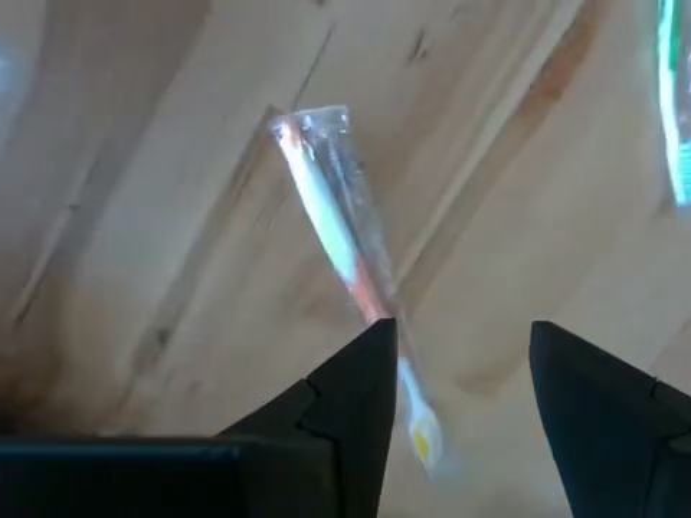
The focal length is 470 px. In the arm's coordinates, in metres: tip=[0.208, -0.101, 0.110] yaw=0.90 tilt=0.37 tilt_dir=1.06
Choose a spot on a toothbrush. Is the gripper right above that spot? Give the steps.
Toothbrush: at (333, 229)
Where the gripper would land: (356, 242)
Gap right in the image ≈ -0.010 m
Gap up in the image ≈ 0.008 m
Image right, in the arm's axes = (cos(yaw), sin(yaw)) = (cos(0.90), sin(0.90)) = (0.622, 0.783)
Image up, in the arm's axes = (-sin(yaw), cos(yaw)) = (-0.783, 0.622)
Move = gap right * image right + gap up * image up = -0.010 * (0.622, 0.783) + 0.008 * (-0.783, 0.622) = (-0.012, -0.003) m
New position = tip + move = (0.208, -0.101) + (-0.012, -0.003) = (0.196, -0.104) m
Length of the move = sqrt((-0.012)^2 + (-0.003)^2) = 0.012 m
Lined up (within 0.02 m)? 0.012 < 0.02, so yes
